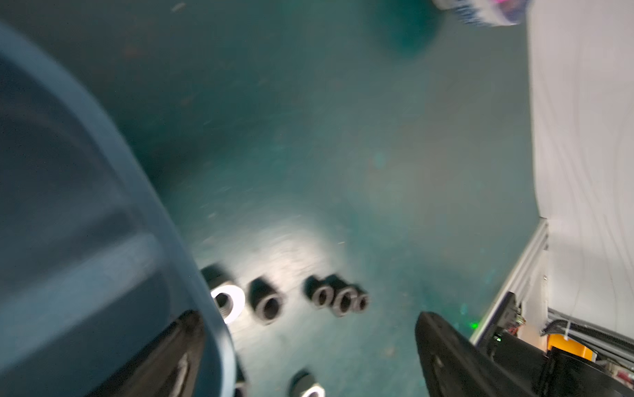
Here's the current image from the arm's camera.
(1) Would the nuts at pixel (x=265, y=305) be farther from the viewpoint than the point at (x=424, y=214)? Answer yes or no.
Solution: no
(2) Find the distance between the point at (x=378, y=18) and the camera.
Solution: 18.6 cm
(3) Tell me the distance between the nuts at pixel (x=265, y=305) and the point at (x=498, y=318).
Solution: 45.0 cm
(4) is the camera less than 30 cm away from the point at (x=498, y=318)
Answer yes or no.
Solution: no
